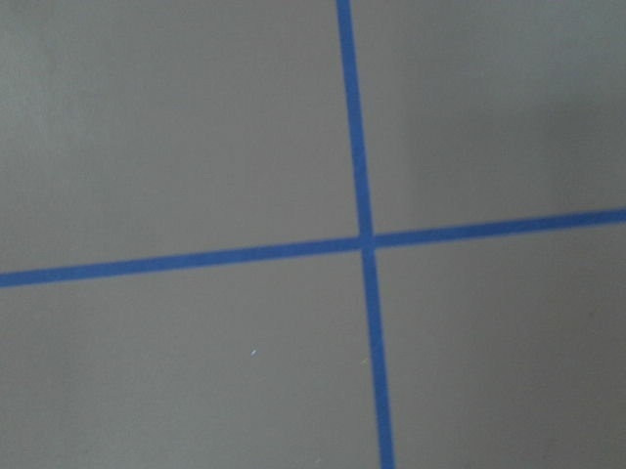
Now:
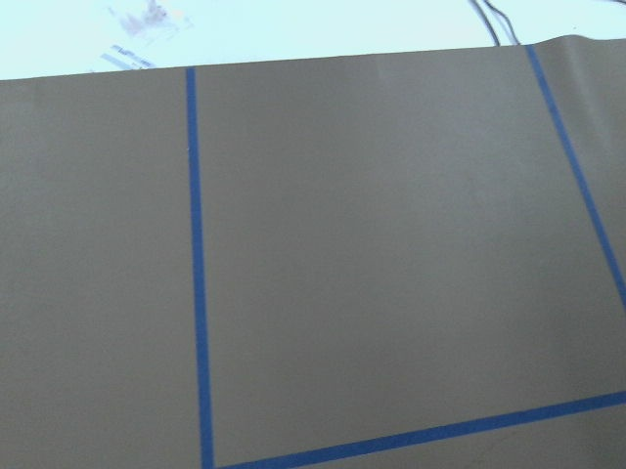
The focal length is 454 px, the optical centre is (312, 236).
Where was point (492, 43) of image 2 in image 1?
out of view
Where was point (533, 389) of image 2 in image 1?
out of view
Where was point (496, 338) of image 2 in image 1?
out of view
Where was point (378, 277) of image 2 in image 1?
out of view
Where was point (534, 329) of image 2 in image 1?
out of view
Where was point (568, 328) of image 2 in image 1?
out of view
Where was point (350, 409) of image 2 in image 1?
[610, 171]
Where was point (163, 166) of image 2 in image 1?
out of view
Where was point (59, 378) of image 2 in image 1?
[289, 114]
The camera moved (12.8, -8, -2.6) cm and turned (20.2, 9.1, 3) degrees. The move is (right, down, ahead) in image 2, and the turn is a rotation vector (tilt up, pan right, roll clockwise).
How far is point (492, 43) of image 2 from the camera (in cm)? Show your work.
In image 1: out of view, so can't triangulate
Estimated depth ~ 58.7 cm
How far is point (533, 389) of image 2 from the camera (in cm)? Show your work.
In image 1: out of view, so can't triangulate
Estimated depth ~ 40.5 cm
